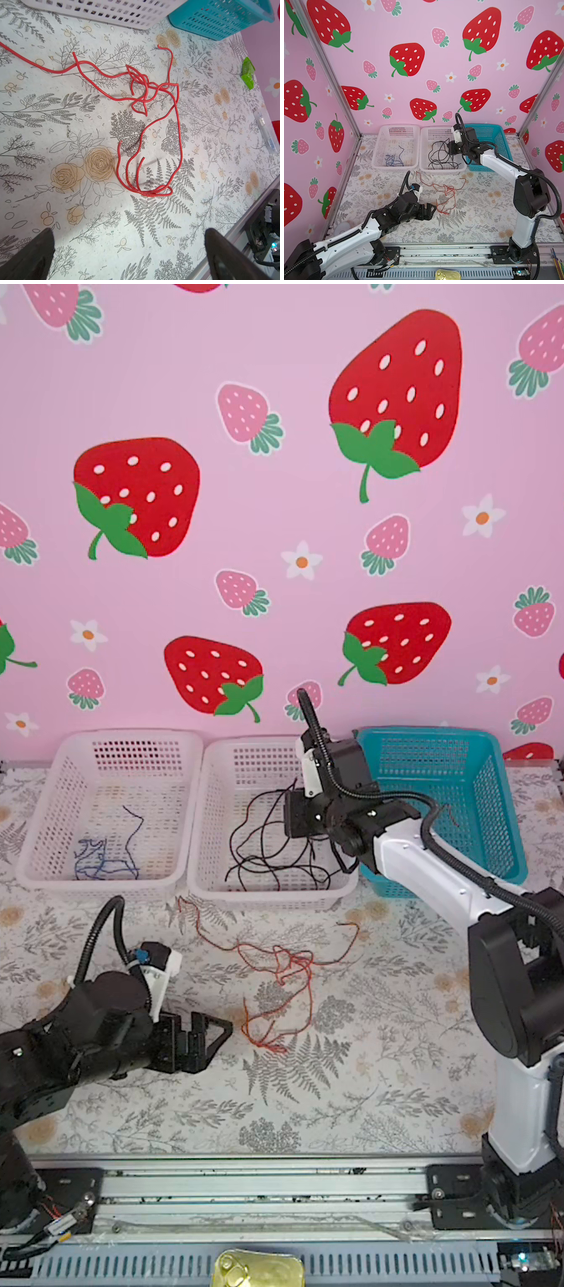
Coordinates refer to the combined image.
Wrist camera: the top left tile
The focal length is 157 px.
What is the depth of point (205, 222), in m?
0.257
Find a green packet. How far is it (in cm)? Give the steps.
Position in the image: (249, 72)
Opposite edges: (246, 85), (249, 58)
Size in the image = √((249 − 246)² + (85 − 58)²) = 27 px
Physical size ≈ 7.8 cm
Distance = focal length × physical size / size in the image = 157 × 7.8 / 27 = 45.4 cm
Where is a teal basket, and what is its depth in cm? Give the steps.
Position in the image: (221, 17)
Opposite edges: (168, 20), (273, 20)
Size in the image = 273 − 168 = 105 px
Physical size ≈ 21.5 cm
Distance = focal length × physical size / size in the image = 157 × 21.5 / 105 = 32.1 cm
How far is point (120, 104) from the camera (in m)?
0.218
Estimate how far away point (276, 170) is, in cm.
44.3
